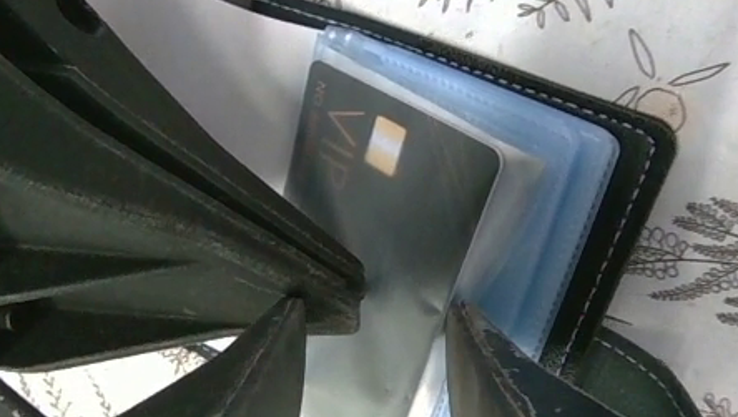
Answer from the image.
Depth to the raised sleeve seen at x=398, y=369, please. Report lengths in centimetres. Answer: Maybe 15.9 cm.
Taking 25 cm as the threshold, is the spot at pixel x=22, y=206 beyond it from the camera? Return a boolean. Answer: False
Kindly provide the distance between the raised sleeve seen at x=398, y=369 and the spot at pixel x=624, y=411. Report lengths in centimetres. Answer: Best guess: 4.8 cm.
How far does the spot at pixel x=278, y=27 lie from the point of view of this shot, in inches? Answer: The spot at pixel x=278, y=27 sits about 6.9 in away.
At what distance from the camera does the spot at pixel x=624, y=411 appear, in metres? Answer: I'd estimate 0.138 m.
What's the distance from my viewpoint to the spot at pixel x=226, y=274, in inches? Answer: The spot at pixel x=226, y=274 sits about 5.6 in away.
